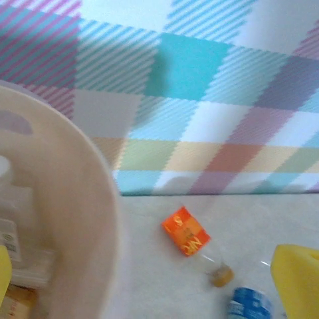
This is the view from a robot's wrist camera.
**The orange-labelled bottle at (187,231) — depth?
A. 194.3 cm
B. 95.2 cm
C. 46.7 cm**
C

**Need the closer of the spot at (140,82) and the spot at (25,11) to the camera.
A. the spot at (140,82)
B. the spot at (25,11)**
B

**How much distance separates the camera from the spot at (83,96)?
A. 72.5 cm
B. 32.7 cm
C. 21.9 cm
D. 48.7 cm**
B

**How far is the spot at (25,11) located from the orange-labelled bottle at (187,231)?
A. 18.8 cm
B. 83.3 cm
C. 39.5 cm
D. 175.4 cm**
C

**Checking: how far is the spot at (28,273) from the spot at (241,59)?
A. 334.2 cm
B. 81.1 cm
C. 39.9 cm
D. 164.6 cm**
C

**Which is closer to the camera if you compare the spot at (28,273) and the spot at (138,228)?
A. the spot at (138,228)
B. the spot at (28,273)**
B

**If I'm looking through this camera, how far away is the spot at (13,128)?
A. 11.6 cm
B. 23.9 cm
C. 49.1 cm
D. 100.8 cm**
B

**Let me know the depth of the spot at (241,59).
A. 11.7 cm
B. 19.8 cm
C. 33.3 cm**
C

